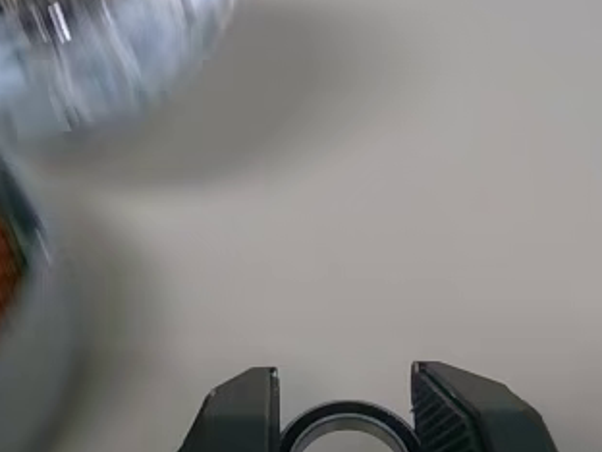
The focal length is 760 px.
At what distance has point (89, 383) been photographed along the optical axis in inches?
5.53

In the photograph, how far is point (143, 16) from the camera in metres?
0.144

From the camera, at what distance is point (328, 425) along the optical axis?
0.342 feet

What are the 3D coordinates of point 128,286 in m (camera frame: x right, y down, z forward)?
(-0.036, 0.013, 0.158)

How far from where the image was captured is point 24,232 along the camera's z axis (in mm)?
137

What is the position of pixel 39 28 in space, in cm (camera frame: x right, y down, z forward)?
(-5.0, -3.8, 14.8)

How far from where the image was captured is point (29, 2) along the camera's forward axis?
14.9 cm

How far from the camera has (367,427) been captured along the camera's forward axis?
100mm

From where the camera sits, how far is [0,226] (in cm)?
14.0

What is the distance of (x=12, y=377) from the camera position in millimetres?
117

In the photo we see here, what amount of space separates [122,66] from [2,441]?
0.071m

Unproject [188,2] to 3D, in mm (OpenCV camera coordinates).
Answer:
(-20, -40, 141)

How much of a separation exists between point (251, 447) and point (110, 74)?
93mm

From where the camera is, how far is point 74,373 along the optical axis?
0.143 metres
